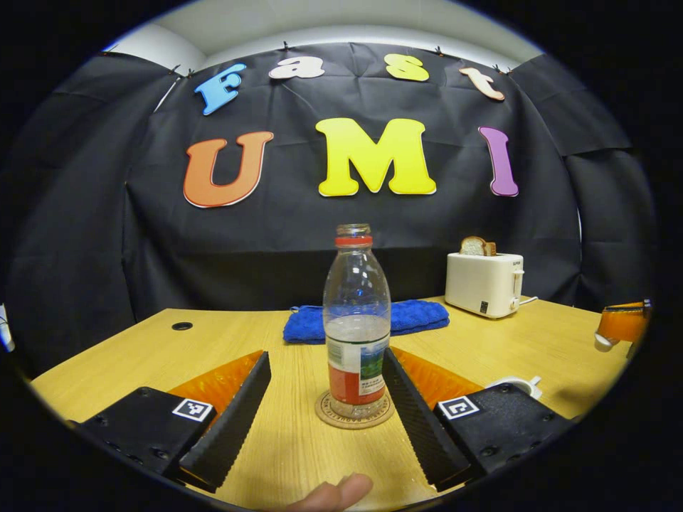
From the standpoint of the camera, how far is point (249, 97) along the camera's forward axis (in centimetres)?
58.9

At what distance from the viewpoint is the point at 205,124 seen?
1.850 feet

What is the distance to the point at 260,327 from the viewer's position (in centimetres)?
44.6

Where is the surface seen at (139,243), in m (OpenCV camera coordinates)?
(-0.652, -0.052, 0.518)

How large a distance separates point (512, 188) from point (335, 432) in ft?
3.012

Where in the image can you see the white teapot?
(520,384)

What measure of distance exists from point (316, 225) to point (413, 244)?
282 millimetres

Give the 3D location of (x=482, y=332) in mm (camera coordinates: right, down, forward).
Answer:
(280, 168, 364)

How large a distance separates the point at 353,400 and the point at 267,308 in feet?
1.590

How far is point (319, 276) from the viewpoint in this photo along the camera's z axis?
0.621 metres

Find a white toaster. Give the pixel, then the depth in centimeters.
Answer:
(484, 284), 43.5 centimeters

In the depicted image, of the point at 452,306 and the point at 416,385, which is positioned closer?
the point at 416,385

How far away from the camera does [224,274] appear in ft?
1.892

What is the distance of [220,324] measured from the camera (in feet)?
1.468

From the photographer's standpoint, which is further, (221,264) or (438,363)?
(221,264)

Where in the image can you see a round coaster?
[331, 419]

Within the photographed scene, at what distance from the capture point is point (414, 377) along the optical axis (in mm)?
101

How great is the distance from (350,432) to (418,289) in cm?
56.9

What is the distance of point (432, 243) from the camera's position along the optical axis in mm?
644

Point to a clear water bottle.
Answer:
[356, 320]

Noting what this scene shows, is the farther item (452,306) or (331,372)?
(452,306)
